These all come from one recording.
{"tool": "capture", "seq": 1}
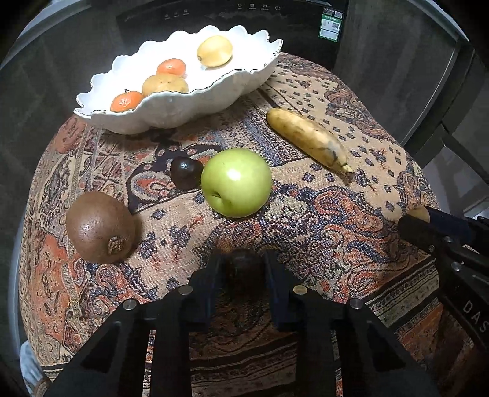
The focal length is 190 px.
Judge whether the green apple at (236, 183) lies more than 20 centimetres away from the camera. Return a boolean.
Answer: False
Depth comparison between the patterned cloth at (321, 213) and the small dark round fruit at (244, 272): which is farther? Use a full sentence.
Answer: Seen from the camera, of the patterned cloth at (321, 213) and the small dark round fruit at (244, 272) the further one is the patterned cloth.
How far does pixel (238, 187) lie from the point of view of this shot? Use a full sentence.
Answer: Pixel (238, 187) is at a depth of 11.3 centimetres.
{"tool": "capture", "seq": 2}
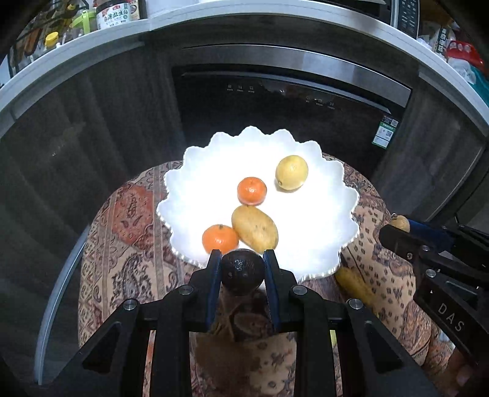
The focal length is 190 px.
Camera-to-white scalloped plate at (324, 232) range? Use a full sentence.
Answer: The white scalloped plate at (324, 232) lies at roughly 25.7 centimetres from the camera.
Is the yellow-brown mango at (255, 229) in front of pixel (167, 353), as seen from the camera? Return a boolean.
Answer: False
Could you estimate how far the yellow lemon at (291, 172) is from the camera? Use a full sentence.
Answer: The image puts the yellow lemon at (291, 172) at a depth of 28.7 centimetres.
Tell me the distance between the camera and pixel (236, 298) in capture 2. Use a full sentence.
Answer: The scene depth at pixel (236, 298) in capture 2 is 22.5 centimetres.
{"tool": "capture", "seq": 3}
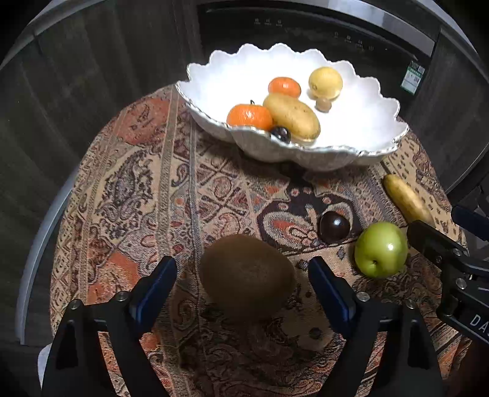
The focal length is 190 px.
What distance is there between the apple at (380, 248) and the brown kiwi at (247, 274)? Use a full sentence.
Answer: Measured point to point, the apple at (380, 248) and the brown kiwi at (247, 274) are 10.0 centimetres apart.
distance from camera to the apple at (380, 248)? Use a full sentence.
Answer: The distance between the lens and the apple at (380, 248) is 10.9 centimetres.
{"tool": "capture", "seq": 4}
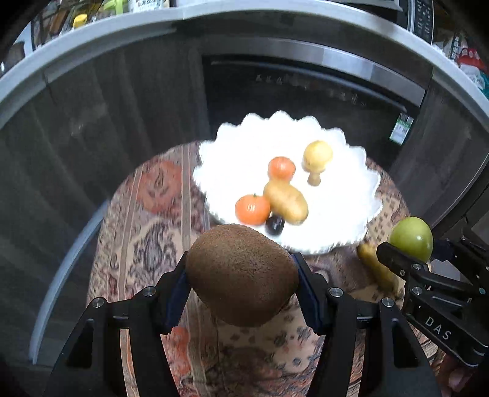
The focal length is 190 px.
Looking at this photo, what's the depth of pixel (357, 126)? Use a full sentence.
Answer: Pixel (357, 126) appears at a camera distance of 38.3 centimetres.
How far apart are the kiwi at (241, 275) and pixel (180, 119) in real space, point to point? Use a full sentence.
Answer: Pixel (180, 119) lies at a distance from the kiwi at (241, 275) of about 56.4 centimetres.
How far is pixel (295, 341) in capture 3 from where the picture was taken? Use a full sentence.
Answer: From the lens, pixel (295, 341) in capture 3 is about 11.3 centimetres away.
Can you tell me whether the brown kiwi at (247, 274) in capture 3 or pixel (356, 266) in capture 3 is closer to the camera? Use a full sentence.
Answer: Checking the brown kiwi at (247, 274) in capture 3 against pixel (356, 266) in capture 3, the one with less depth is the brown kiwi at (247, 274) in capture 3.
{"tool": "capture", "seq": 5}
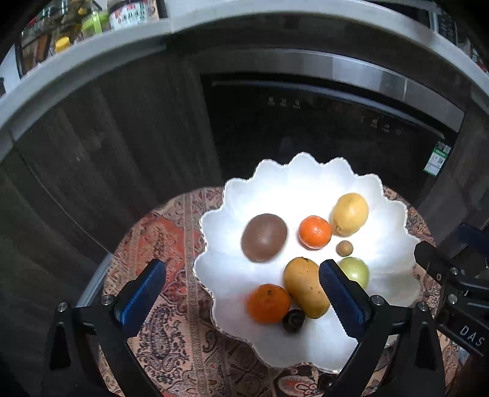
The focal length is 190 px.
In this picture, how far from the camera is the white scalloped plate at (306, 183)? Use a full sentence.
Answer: Along the camera's viewing axis, the white scalloped plate at (306, 183) is 27.7 centimetres out.
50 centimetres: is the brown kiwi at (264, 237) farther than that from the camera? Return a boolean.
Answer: False
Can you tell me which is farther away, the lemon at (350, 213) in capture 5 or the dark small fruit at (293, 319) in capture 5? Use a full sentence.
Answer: Comparing the dark small fruit at (293, 319) in capture 5 and the lemon at (350, 213) in capture 5, the more distant object is the lemon.
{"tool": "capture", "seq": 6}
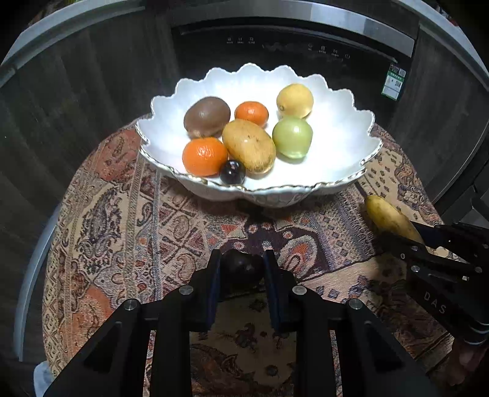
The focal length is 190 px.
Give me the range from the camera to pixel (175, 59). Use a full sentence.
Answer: The camera is separated from pixel (175, 59) by 39.2 centimetres.
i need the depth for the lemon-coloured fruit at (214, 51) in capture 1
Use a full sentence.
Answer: In camera coordinates, the lemon-coloured fruit at (214, 51) in capture 1 has a depth of 20.6 centimetres.
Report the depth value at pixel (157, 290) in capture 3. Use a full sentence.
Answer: The camera is separated from pixel (157, 290) in capture 3 by 7.7 centimetres.
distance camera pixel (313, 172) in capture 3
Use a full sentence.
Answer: Seen from the camera, pixel (313, 172) in capture 3 lies at a depth of 18.6 centimetres.
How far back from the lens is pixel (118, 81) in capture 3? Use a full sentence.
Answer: Pixel (118, 81) in capture 3 appears at a camera distance of 27.8 centimetres.
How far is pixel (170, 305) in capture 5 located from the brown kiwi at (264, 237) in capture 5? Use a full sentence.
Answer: Pixel (170, 305) in capture 5 and the brown kiwi at (264, 237) in capture 5 are 15.9 centimetres apart.
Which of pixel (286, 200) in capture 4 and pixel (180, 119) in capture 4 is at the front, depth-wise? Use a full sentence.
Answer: For pixel (286, 200) in capture 4 versus pixel (180, 119) in capture 4, closer to the camera is pixel (286, 200) in capture 4.
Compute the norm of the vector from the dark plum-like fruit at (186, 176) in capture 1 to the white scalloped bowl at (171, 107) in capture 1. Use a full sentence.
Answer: The 3D distance between the dark plum-like fruit at (186, 176) in capture 1 and the white scalloped bowl at (171, 107) in capture 1 comes to 5.9 centimetres.
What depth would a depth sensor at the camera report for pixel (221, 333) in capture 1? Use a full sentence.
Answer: The image puts pixel (221, 333) in capture 1 at a depth of 10.4 centimetres.
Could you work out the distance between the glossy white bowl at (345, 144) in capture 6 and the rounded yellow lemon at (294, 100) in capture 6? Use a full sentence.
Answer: The straight-line distance between the glossy white bowl at (345, 144) in capture 6 and the rounded yellow lemon at (294, 100) in capture 6 is 9.2 centimetres.
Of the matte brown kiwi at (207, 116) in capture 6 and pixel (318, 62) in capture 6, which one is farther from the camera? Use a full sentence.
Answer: Of pixel (318, 62) in capture 6 and the matte brown kiwi at (207, 116) in capture 6, the one with the larger depth is pixel (318, 62) in capture 6.
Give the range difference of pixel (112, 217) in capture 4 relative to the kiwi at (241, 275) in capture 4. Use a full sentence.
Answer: The depth of pixel (112, 217) in capture 4 exceeds that of the kiwi at (241, 275) in capture 4 by 20.2 centimetres.
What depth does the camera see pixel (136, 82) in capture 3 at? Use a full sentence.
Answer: From where the picture was taken, pixel (136, 82) in capture 3 is about 32.6 centimetres away.
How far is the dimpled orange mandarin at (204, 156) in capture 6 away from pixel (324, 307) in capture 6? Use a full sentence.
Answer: Measured in 3D, the distance from the dimpled orange mandarin at (204, 156) in capture 6 to pixel (324, 307) in capture 6 is 16.0 centimetres.
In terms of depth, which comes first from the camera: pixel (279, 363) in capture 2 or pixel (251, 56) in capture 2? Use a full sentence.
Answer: For pixel (279, 363) in capture 2 versus pixel (251, 56) in capture 2, closer to the camera is pixel (279, 363) in capture 2.
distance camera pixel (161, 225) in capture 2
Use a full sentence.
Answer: Looking through the camera, pixel (161, 225) in capture 2 is about 29.1 centimetres away.
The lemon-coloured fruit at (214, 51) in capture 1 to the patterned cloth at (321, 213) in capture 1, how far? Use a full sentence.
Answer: The distance of the lemon-coloured fruit at (214, 51) in capture 1 from the patterned cloth at (321, 213) in capture 1 is about 26.9 centimetres.
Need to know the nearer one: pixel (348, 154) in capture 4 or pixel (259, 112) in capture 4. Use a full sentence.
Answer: Comparing pixel (348, 154) in capture 4 and pixel (259, 112) in capture 4, the smaller distance from the camera belongs to pixel (348, 154) in capture 4.
